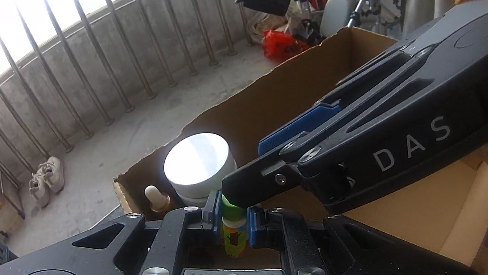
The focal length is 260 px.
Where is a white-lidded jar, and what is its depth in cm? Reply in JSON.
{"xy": [197, 165], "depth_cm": 16.8}
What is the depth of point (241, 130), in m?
0.24
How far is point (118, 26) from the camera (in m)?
1.13
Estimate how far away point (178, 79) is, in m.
1.45
